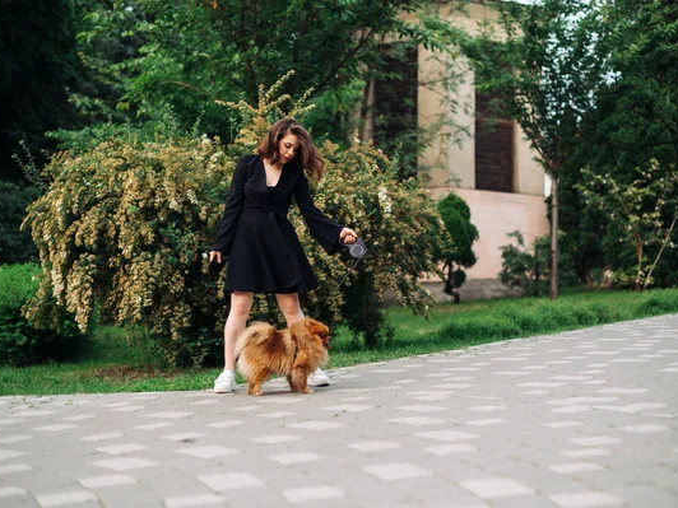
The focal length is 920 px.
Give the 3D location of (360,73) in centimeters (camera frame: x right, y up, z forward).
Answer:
(35, 304, 1544)

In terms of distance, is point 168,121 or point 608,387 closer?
point 608,387

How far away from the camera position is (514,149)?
2407 cm

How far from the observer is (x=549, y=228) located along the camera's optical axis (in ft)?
78.3

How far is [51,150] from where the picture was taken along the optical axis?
19.0 meters

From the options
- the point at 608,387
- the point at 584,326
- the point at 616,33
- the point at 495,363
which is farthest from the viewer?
the point at 616,33

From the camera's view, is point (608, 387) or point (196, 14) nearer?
point (608, 387)

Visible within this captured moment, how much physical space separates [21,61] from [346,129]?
686 cm

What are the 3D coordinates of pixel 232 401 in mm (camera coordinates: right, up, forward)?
(-753, -1046, 6507)

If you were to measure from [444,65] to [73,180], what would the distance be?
15.0 meters

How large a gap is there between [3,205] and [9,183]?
52cm

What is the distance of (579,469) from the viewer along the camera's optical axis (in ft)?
13.5

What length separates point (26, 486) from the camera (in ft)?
13.4

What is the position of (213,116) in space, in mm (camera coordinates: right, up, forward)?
(-2091, 2292, 15314)

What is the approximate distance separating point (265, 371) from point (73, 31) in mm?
14724

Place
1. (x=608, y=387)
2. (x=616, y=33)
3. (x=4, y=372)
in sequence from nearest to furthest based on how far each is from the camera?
(x=608, y=387)
(x=4, y=372)
(x=616, y=33)

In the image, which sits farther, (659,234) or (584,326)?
(659,234)

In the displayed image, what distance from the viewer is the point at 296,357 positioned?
6747mm

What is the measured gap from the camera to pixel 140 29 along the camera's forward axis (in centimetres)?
1464

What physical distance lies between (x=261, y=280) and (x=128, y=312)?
7.50 feet

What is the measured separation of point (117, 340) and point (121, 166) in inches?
215

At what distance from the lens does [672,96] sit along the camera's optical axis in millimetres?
19564

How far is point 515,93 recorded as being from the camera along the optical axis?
1811 centimetres
